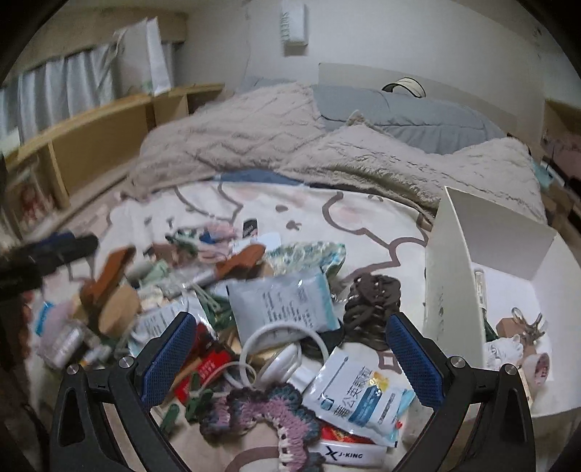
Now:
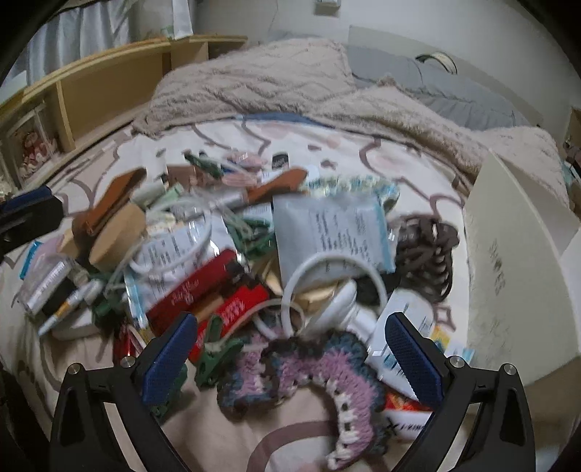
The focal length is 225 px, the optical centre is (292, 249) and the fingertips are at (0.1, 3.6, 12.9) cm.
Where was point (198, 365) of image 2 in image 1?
[186, 406]
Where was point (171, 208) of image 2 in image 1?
[158, 285]
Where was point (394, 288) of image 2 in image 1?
[338, 343]
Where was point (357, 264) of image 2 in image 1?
[300, 329]
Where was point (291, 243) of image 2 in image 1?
[244, 317]
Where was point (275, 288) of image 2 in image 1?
[236, 351]
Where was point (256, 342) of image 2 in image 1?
[226, 389]
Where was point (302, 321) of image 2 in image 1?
[254, 376]
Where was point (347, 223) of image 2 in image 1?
[290, 296]
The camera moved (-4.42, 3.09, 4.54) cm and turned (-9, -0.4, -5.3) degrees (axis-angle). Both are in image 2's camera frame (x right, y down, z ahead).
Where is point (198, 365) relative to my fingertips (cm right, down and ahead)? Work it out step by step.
Match in image 1: (186, 406)
Lens distortion: too large to triangulate
Estimated depth: about 11.9 cm
Right of the camera: about -5.9 cm
Down from the camera: about 7.3 cm
Offset = (right, down, depth) - fingertips = (-5.9, 7.3, 11.9) - (0.1, 3.6, 12.9) = (-6.0, 3.7, -1.0) cm
If I closed now, would that point be between the fingertips? no
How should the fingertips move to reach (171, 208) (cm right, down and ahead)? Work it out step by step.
Match in image 1: (158, 285)
Lens distortion: too large to triangulate
Estimated depth: about 18.6 cm
Right of the camera: about -11.4 cm
Down from the camera: about -3.9 cm
Offset = (right, down, depth) - fingertips = (-11.4, -3.9, 18.6) - (0.1, 3.6, 12.9) = (-11.5, -7.5, 5.7) cm
If I closed now, would that point be between the fingertips? no
